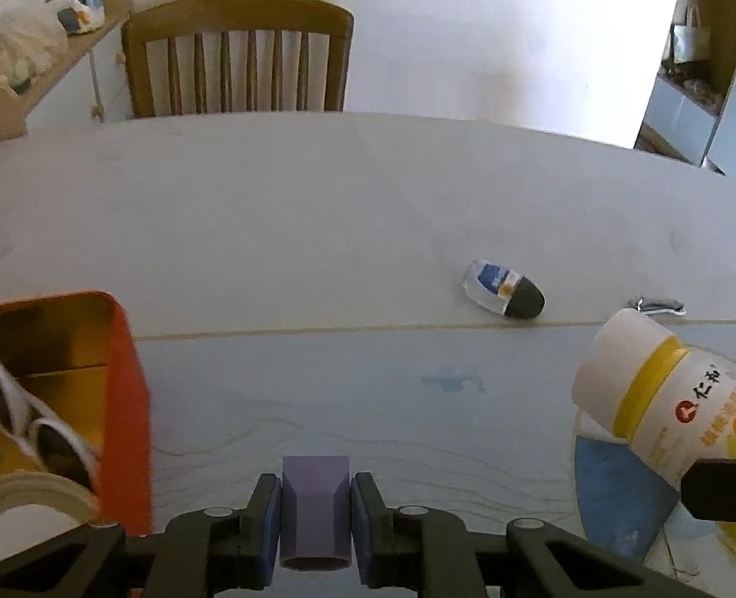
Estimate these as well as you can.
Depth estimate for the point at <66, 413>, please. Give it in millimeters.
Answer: 233 millimeters
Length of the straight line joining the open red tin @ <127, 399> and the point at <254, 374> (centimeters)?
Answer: 8.1 centimeters
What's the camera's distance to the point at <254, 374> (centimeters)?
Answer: 27.2 centimeters
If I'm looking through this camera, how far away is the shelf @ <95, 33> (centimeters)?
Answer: 71.4 centimeters
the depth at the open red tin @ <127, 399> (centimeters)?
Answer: 20.2 centimeters
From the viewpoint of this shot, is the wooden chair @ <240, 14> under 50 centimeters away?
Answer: no
